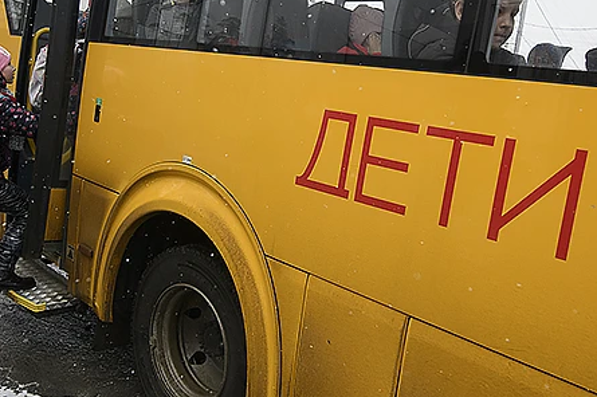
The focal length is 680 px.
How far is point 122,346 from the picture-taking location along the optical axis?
14.0 feet

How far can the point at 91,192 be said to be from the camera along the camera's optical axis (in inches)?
157

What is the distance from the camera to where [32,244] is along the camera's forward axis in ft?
14.1

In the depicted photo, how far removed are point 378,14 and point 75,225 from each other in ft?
8.22

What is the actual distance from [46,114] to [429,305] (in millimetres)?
2834

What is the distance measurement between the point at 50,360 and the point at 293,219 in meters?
2.29

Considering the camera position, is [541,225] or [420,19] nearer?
[541,225]

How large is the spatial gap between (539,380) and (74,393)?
2.73m

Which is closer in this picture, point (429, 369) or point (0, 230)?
point (429, 369)

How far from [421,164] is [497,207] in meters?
0.31

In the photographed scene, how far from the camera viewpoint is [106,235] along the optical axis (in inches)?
149

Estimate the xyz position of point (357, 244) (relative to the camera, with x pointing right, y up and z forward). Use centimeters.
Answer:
(22, -17, 257)

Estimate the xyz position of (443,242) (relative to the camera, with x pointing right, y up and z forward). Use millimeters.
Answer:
(483, -142, 2301)

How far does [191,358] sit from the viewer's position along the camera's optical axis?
12.0 feet

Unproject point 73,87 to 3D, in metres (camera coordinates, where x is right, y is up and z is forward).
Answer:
(-1.43, 0.70, 4.20)

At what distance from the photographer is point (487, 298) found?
7.21 feet

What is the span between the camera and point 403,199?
241 centimetres

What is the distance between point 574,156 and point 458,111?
417 mm

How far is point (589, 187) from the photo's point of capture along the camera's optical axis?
1.98 m

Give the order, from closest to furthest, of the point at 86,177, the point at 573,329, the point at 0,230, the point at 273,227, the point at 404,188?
the point at 573,329
the point at 404,188
the point at 273,227
the point at 86,177
the point at 0,230

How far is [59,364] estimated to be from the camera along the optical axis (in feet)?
13.8

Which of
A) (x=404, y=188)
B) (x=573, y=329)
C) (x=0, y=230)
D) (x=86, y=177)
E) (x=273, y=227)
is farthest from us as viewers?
(x=0, y=230)
